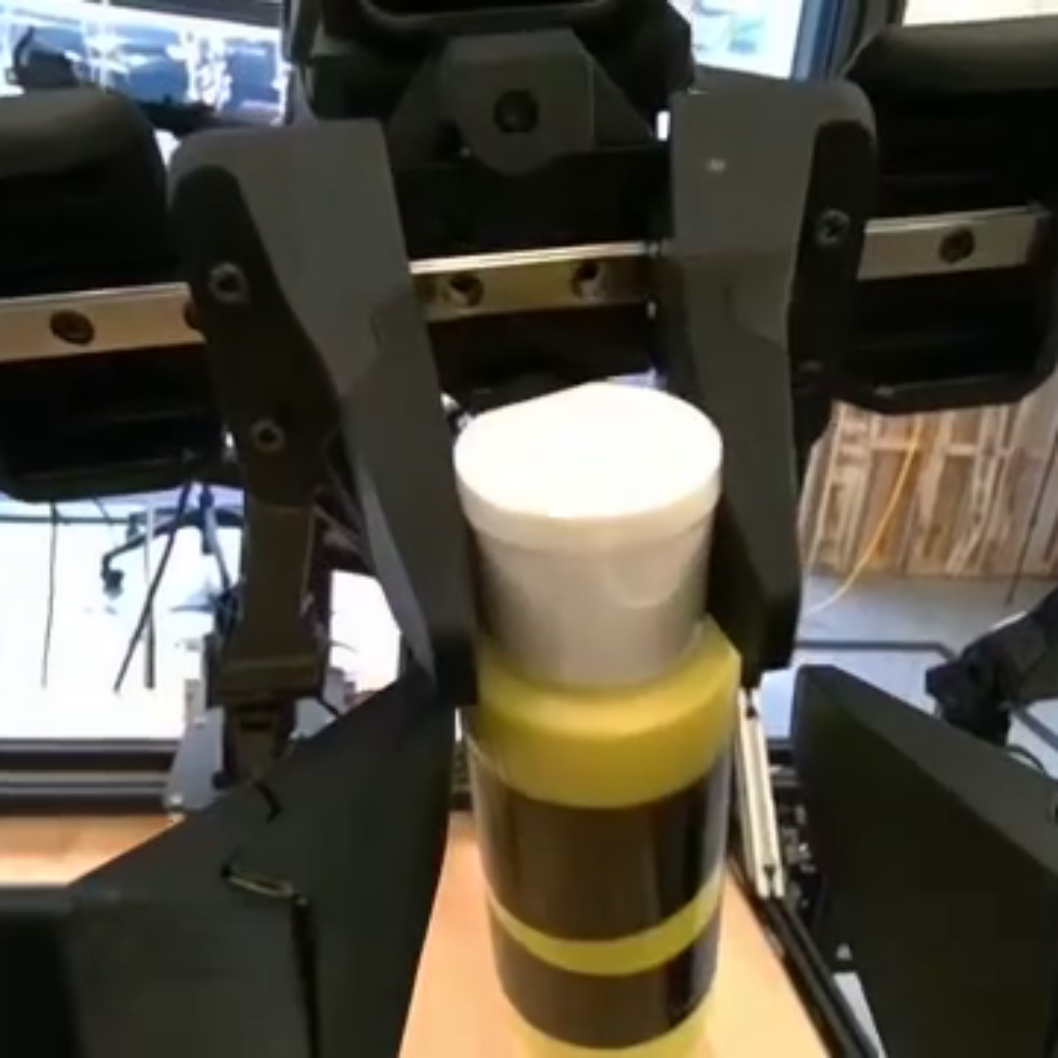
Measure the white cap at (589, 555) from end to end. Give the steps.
Physical span ≈ 3.2 cm
Edge pixels: (589, 386), (589, 686)
Apparent span = 686 - 386 = 300 px
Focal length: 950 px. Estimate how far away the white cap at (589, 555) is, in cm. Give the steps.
Distance = focal length * physical span / apparent span = 950 * 3.2 / 300 = 10.1 cm
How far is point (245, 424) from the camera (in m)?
0.145
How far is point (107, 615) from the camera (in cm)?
276.7
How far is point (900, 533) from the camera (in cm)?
377.4
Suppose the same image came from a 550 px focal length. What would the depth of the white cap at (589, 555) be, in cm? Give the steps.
Distance = focal length * physical span / apparent span = 550 * 3.2 / 300 = 5.9 cm
